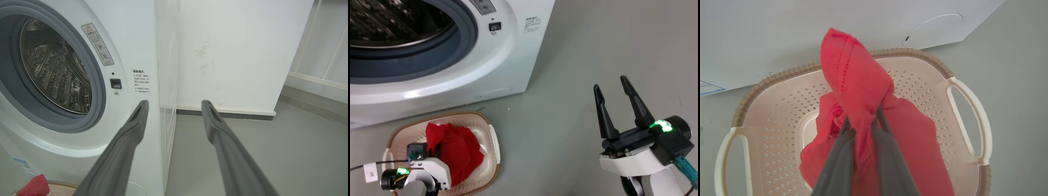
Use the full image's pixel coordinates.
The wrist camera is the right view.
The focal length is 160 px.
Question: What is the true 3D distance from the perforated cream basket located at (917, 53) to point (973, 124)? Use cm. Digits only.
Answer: 25

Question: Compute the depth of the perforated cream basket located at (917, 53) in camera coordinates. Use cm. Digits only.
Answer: 23

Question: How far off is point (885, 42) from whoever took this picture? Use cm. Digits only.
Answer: 29

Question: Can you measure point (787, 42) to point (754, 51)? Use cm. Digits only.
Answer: 5

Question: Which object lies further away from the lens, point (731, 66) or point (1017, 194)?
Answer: point (1017, 194)

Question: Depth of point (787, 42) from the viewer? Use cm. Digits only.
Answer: 23

